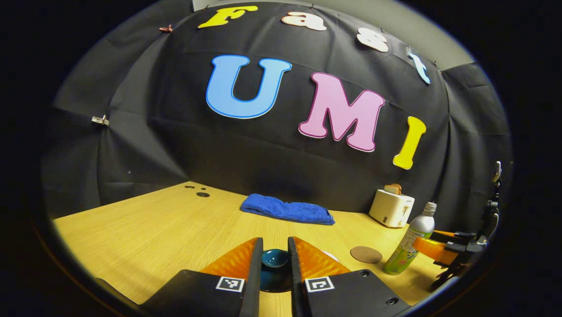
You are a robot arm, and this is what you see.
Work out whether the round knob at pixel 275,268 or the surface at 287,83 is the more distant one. the surface at 287,83
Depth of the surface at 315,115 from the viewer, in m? 0.612 metres
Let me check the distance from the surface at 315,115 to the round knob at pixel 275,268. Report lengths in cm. 61.5 centimetres
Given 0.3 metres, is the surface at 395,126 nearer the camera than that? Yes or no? no
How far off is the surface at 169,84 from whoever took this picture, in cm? 51.1 centimetres
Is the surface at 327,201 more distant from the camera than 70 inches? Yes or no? no
